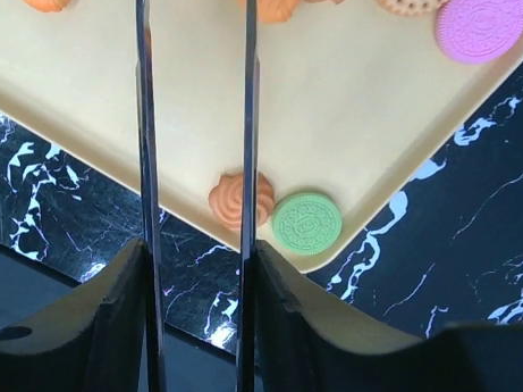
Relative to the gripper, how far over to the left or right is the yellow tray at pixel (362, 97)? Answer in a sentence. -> Measured left/right from the fingertips, the yellow tray at pixel (362, 97) sits 94 mm to the right.
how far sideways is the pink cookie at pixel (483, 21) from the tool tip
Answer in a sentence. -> Measured sideways from the fingers, the position of the pink cookie at pixel (483, 21) is 149 mm to the right.
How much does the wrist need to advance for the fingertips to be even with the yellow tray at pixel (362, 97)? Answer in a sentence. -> The forward distance from the fingertips along the approach axis to the yellow tray at pixel (362, 97) is 125 mm.
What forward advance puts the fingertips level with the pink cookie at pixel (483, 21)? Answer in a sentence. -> Counting only the direction the gripper points, the pink cookie at pixel (483, 21) is ahead of the jaw tips by 134 mm.
